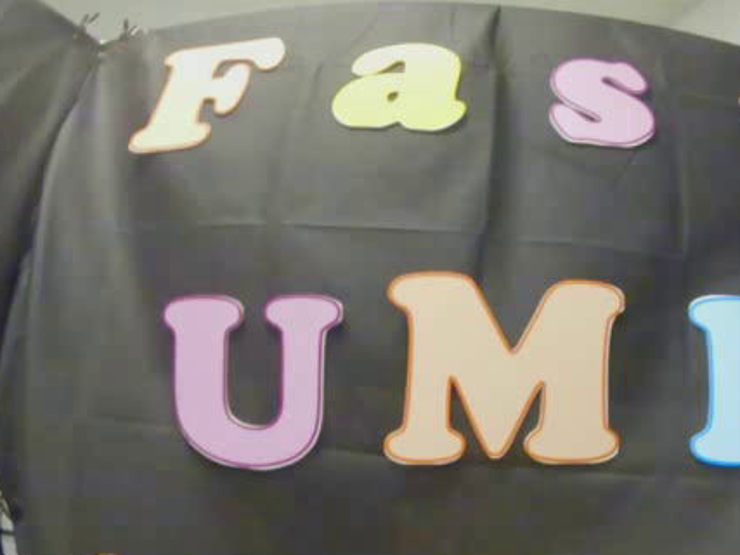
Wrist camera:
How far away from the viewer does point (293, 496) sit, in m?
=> roughly 0.810 meters
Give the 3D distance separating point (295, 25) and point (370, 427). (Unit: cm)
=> roughly 99.1 centimeters
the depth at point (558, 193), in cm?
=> roughly 90.7 centimeters
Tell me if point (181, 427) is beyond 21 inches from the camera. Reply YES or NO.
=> YES
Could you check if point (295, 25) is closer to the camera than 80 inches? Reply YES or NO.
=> YES
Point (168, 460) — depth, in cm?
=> roughly 86.5 centimeters
